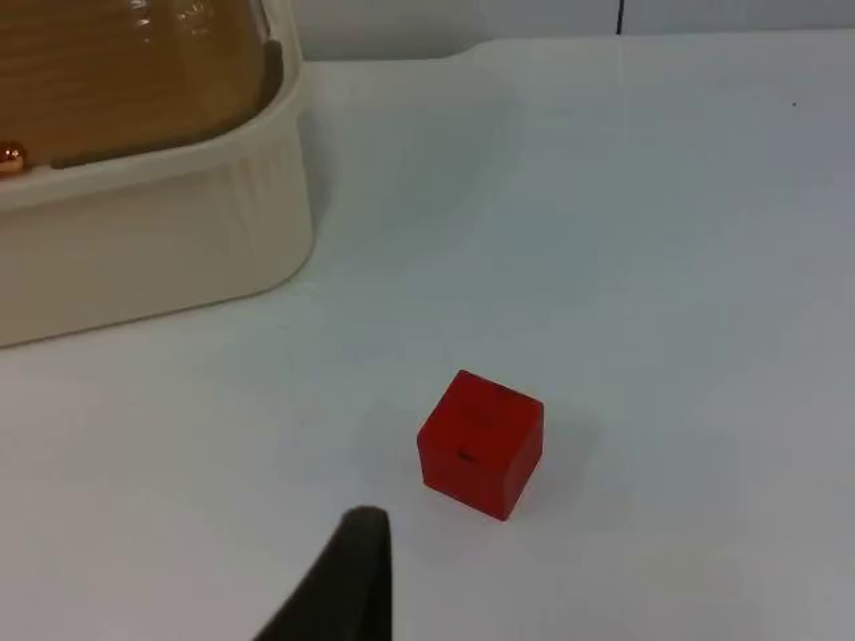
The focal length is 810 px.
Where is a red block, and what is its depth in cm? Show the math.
Position in the image: (482, 444)
Endpoints: (454, 497), (507, 387)
Size in the image = sqrt((507 - 454)^2 + (497 - 387)^2) = 122 px
Physical size: about 6.4 cm
Depth = focal length * physical size / size in the image = 810 * 6.4 / 122 = 42.5 cm
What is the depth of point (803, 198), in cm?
56.5
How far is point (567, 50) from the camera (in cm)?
71.5
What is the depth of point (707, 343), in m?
0.487
